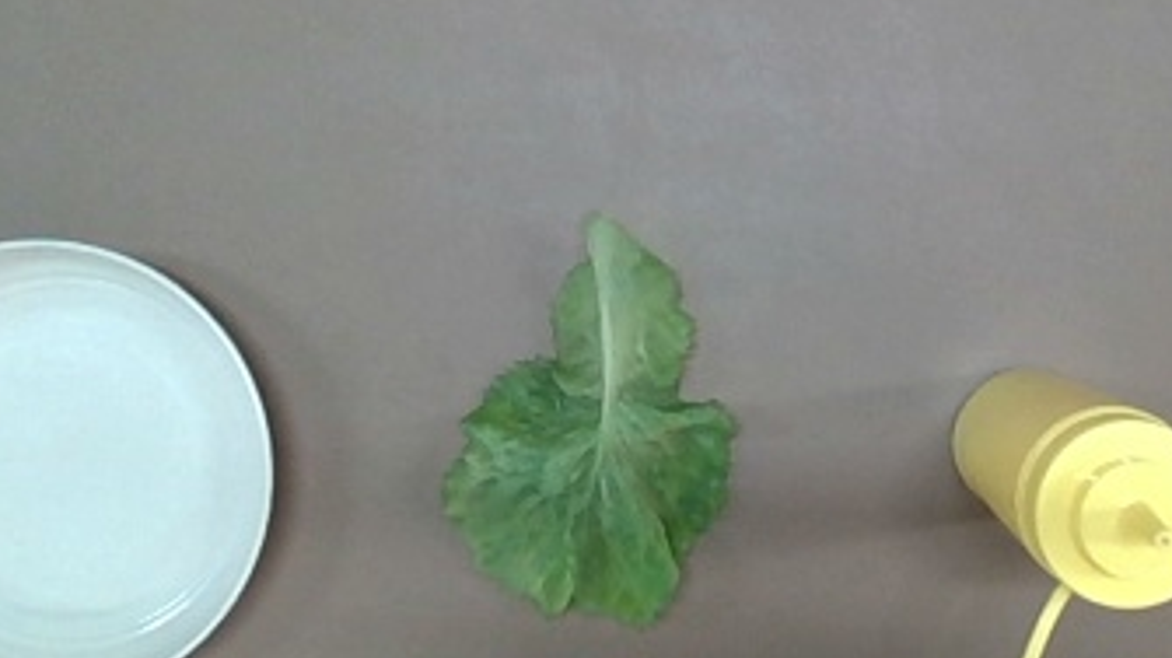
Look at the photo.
Query: If a bug swapped left and right in a detector, which object would it wrongly call the right one, the lettuce leaf or the yellow bottle at pixel (x=1114, y=502)?
Result: the lettuce leaf
Query: Taking error as where the robot ended minus where it should be, in image x increasing rightward: if it should be at the yellow bottle at pixel (x=1114, y=502) but ended at the lettuce leaf, is the error negative or positive?
Result: negative
